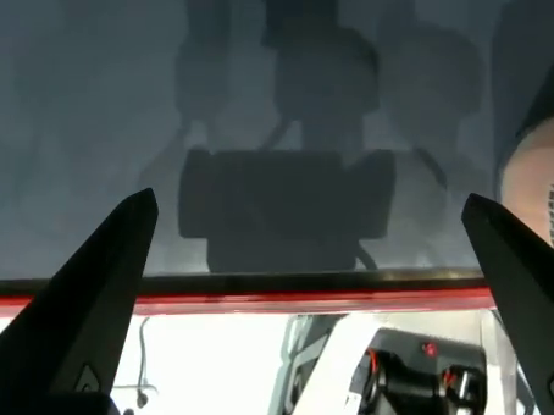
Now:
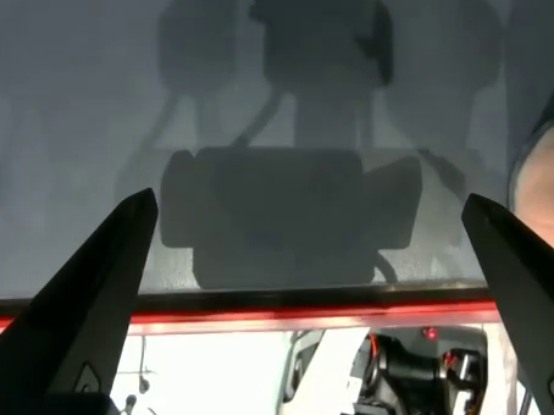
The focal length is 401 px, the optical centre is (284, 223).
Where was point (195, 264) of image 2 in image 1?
[208, 251]
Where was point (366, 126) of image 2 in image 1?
[366, 128]
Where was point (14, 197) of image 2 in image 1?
[46, 185]
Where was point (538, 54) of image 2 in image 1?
[518, 68]
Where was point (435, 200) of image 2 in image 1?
[427, 196]
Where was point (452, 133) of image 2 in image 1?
[442, 136]
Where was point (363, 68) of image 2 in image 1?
[363, 78]
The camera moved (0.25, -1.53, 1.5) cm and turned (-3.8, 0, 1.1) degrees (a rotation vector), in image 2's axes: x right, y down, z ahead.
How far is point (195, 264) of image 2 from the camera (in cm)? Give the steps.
In image 1: (208, 251)
Lens distortion: small
Corrected for the turn = (208, 251) rotated by (3.8, 0, -1.1) degrees = (208, 226)
Disparity in y = 226 − 264 = -38 px
Pixels from centre = 226 − 223 = 3 px
Depth = (focal length × move down − pixels from centre × move ahead) / disparity = (401 × (-1.53) − 3 × 1.5) / (-38) = (-613.53 − 4.5) / (-38) = -618.03 / (-38) = 16.3 cm
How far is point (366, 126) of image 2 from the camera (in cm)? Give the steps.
In image 1: (366, 128)
Lens distortion: small
Corrected for the turn = (366, 128) rotated by (3.8, 0, -1.1) degrees = (365, 98)
Disparity in y = 98 − 126 = -28 px
Pixels from centre = 98 − 223 = -125 px
Depth = (focal length × move down − pixels from centre × move ahead) / disparity = (401 × (-1.53) − (-125) × 1.5) / (-28) = (-613.53 − (-187.5)) / (-28) = -426.03 / (-28) = 15.2 cm
